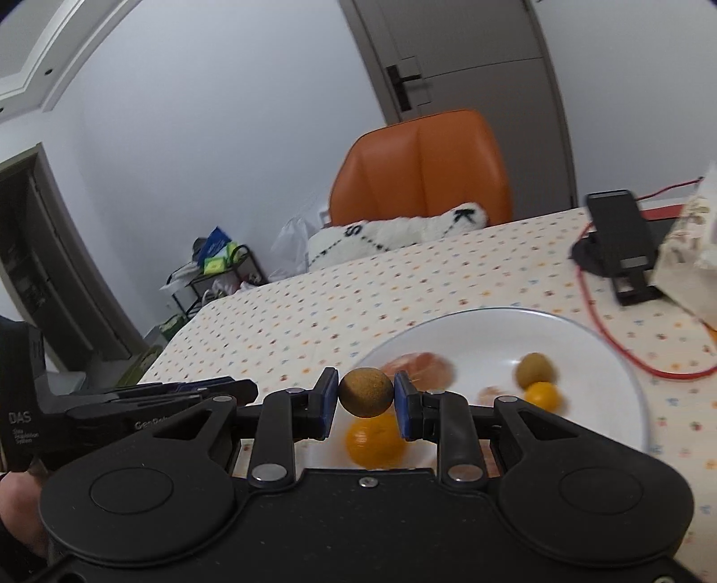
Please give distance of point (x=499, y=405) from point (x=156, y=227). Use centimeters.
about 246.8 cm
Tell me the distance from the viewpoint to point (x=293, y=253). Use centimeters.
about 164.5 cm
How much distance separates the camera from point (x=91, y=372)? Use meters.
about 2.500 m
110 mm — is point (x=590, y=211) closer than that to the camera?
no
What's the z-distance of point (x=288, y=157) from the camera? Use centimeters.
about 162.6 cm
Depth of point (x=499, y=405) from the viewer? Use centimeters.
about 8.8 cm
